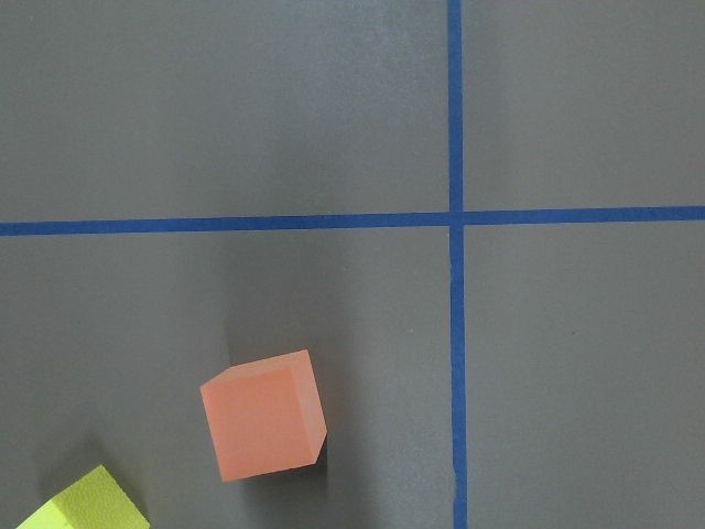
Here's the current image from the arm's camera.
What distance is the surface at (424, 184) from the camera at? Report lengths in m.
It's roughly 0.370 m from the lens.
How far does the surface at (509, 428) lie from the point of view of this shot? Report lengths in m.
Roughly 0.367 m from the viewpoint.
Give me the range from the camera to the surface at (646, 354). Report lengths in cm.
The surface at (646, 354) sits about 36.1 cm away.
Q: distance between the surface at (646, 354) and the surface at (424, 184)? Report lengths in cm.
I'd say 19.8 cm.
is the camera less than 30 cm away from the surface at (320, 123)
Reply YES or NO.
NO
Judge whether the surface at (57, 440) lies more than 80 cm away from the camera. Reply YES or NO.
NO
